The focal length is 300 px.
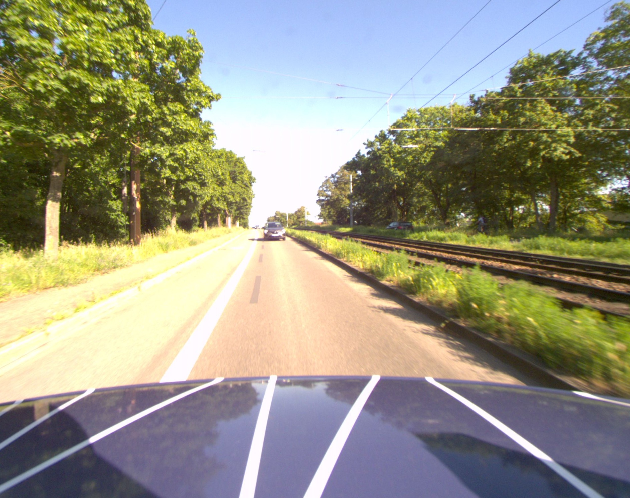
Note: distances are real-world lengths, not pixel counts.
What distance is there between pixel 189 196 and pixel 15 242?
9458mm

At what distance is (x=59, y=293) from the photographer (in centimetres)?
628

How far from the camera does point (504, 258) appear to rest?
43.5 feet

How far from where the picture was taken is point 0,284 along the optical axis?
5.37m

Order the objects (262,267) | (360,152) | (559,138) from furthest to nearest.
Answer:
(360,152) > (559,138) > (262,267)

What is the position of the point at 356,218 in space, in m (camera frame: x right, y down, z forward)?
(9.95, -7.97, 78.81)

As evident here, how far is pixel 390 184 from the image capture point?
134 feet

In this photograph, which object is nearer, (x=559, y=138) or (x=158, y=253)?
(x=158, y=253)

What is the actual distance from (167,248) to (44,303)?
9.10 m

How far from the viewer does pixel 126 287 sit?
7277 mm

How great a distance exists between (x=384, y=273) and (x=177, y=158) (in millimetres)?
6600

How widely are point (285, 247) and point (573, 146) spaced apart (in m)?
16.8

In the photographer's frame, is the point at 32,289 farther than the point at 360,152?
No

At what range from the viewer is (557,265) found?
10958 mm

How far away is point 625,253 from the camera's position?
10555mm

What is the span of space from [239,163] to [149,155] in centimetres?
3381

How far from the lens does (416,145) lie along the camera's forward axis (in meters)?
37.5

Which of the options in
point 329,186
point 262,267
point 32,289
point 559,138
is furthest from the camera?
point 329,186

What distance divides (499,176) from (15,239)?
27.5 m

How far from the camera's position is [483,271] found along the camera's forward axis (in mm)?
9690

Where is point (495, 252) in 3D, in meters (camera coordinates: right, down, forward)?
(7.80, 0.08, 14.75)

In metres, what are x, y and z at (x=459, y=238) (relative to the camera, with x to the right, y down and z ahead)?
(8.07, -0.71, 18.69)

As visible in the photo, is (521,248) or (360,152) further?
(360,152)
